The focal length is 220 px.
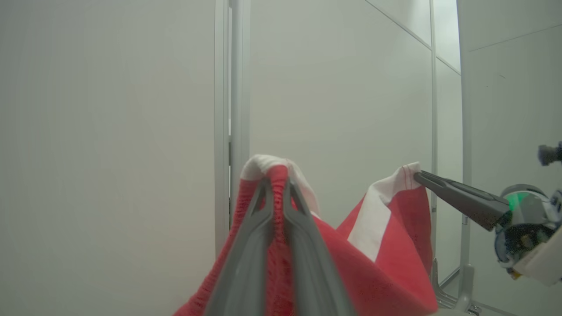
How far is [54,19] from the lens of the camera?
27.4cm

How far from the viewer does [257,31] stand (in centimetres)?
49.3

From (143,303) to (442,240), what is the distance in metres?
1.182

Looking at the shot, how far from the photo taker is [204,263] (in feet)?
1.299

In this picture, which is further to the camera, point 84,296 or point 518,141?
point 518,141

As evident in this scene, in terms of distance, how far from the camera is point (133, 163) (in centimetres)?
33.3

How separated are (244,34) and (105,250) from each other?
18.59 inches

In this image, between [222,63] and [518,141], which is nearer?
[222,63]

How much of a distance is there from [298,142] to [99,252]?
43.9 cm

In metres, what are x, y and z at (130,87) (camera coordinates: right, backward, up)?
(-0.240, -0.334, 0.128)

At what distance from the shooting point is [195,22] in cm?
40.0

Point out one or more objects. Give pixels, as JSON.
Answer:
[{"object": "garment", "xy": [386, 263]}]

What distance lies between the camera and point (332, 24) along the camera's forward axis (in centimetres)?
64.7

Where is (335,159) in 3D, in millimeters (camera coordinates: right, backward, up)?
(159, -642, 26)

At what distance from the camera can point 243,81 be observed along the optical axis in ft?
1.520

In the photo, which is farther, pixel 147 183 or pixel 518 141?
pixel 518 141

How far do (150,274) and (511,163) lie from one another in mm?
1179

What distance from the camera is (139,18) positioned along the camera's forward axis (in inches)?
13.50
